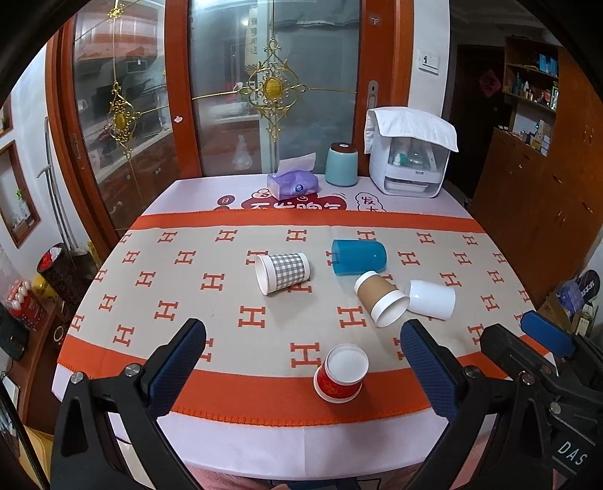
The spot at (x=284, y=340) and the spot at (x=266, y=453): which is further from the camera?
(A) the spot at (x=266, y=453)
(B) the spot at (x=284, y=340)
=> (B)
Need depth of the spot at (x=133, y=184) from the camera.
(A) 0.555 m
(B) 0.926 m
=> (B)
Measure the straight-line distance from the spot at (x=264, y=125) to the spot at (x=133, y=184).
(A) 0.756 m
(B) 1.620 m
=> (A)
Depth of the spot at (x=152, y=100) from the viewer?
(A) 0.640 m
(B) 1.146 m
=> (A)
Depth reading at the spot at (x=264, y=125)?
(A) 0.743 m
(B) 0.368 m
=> (A)
